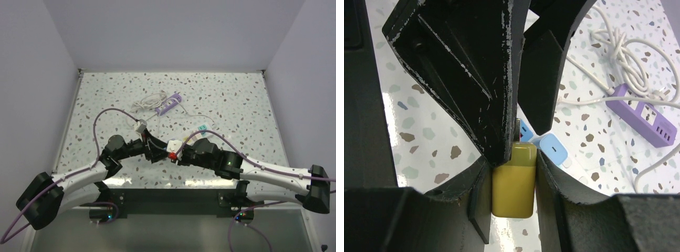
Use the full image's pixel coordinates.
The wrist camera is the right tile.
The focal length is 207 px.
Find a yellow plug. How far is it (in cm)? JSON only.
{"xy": [513, 181], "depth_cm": 11.9}
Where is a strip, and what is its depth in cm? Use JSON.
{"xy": [648, 118], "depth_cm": 40.6}
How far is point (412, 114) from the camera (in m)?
0.295
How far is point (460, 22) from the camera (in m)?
0.093
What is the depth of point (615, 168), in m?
0.389
